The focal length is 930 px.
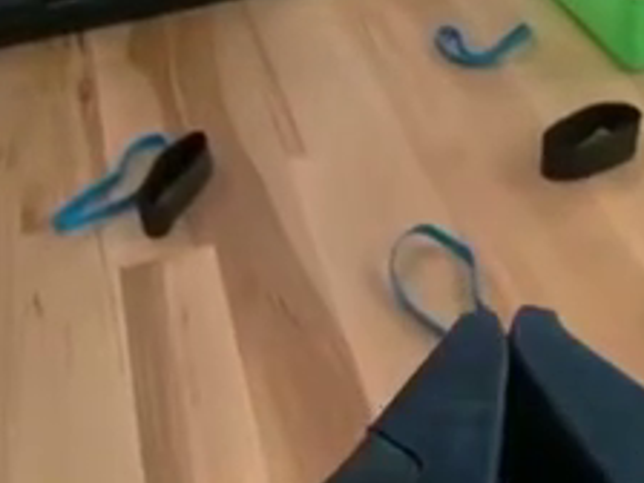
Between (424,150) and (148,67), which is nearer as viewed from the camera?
(424,150)

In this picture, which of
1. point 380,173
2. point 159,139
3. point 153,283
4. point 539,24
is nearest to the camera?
point 153,283

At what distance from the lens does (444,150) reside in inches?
18.62

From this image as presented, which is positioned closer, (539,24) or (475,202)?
(475,202)

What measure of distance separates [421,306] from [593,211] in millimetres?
99

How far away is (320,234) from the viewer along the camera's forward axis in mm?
441

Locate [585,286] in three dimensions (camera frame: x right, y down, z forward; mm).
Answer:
(115, 19, 397)

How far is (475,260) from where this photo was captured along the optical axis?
0.414 meters

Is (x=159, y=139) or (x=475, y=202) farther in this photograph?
(x=159, y=139)

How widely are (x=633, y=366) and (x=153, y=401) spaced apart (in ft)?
0.629

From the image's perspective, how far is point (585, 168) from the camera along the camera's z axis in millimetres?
441

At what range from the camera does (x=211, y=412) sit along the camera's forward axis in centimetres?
37.6

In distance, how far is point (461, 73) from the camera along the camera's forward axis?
51.9cm

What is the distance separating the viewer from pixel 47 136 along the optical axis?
52.1 centimetres

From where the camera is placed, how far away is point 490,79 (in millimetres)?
511

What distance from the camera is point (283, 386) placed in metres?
0.381

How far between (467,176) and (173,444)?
0.620 feet

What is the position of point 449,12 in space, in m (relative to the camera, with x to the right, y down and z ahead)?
(0.080, -0.141, 0.565)

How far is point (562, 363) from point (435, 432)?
1.9cm

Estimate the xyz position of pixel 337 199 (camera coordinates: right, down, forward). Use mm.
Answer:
(9, -21, 456)

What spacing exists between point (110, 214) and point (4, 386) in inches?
4.06

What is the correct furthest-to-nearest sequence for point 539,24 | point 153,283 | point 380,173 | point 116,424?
point 539,24
point 380,173
point 153,283
point 116,424
